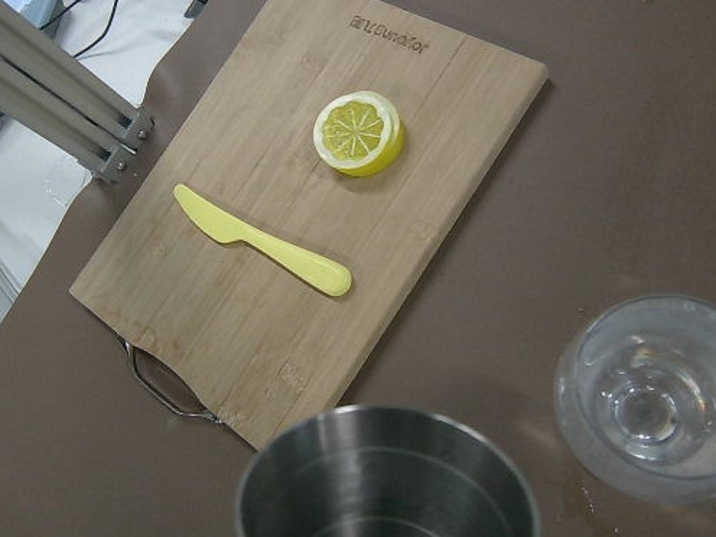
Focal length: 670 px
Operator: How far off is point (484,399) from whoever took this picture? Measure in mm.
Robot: 436 millimeters.
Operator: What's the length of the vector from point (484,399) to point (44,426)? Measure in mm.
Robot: My estimate is 347 millimeters.
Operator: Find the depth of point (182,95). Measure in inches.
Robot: It's 22.5 inches away.
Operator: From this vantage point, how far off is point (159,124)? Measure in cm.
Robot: I'd estimate 56.8 centimeters.
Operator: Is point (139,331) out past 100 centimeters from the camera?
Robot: no
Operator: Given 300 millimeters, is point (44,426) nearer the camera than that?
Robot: no
